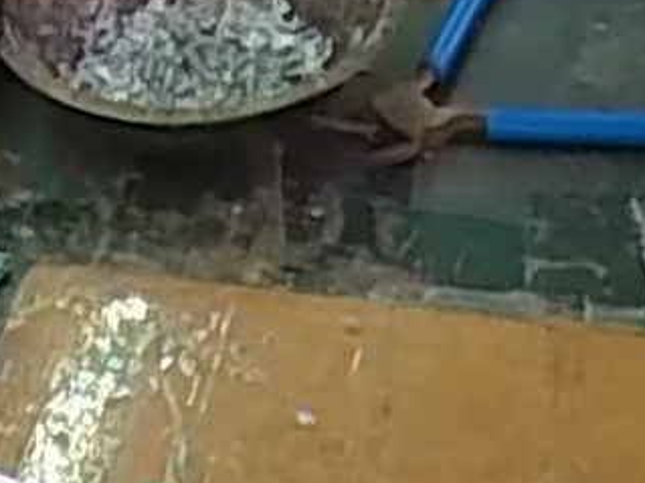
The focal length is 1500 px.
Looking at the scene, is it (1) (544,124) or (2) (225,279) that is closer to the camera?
(2) (225,279)

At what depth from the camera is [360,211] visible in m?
0.46

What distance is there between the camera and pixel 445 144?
48.1cm

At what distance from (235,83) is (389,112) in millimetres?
53

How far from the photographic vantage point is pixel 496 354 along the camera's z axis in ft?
1.36

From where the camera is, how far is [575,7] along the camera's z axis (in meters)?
0.54

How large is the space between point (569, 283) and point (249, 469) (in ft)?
0.38

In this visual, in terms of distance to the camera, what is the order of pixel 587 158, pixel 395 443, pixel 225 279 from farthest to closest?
1. pixel 587 158
2. pixel 225 279
3. pixel 395 443

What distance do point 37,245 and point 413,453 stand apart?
13.3 centimetres

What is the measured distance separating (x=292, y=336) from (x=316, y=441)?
3.7cm

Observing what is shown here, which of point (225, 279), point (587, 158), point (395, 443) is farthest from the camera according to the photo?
point (587, 158)

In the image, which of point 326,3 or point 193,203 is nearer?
point 193,203

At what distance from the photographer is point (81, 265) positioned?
43.7 cm

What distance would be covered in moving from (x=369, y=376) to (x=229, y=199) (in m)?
0.08

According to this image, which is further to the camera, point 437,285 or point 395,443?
point 437,285

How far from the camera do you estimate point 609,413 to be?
40.3 centimetres

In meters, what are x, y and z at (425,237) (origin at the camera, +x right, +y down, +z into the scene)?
(0.031, -0.001, 0.454)

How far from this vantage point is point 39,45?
0.48 meters

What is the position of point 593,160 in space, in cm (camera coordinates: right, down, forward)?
(8.6, -2.6, 47.9)

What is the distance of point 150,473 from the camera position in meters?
0.38

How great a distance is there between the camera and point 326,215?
459 millimetres

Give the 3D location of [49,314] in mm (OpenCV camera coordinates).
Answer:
(-77, 20, 422)

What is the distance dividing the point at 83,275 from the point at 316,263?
0.07 meters
